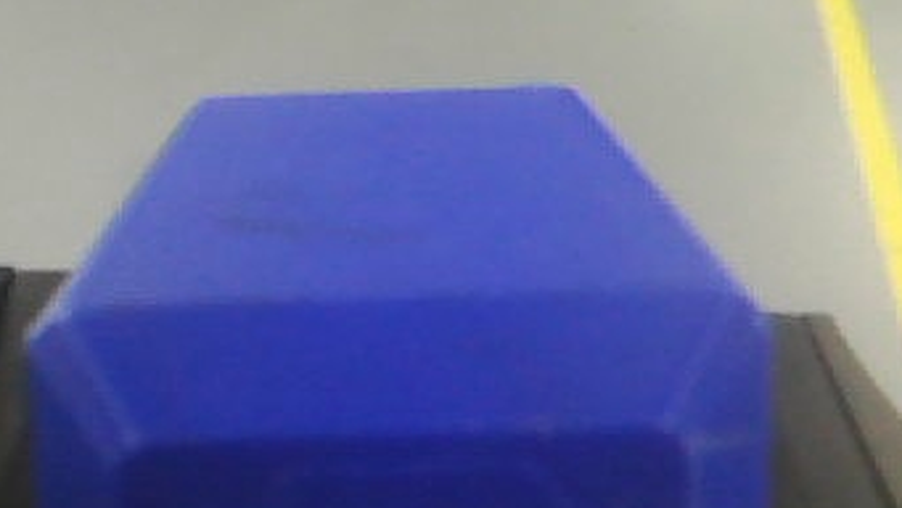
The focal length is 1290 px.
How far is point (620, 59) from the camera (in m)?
2.14
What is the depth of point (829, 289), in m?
1.61
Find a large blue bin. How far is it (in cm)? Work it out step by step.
Location: (400, 384)
Opposite edges: (35, 440), (768, 440)
Size in the image = 768 − 35 = 733 px
Actual size ≈ 4.4 cm
Depth = focal length × actual size / size in the image = 1290 × 4.4 / 733 = 7.7 cm
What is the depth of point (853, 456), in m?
0.09
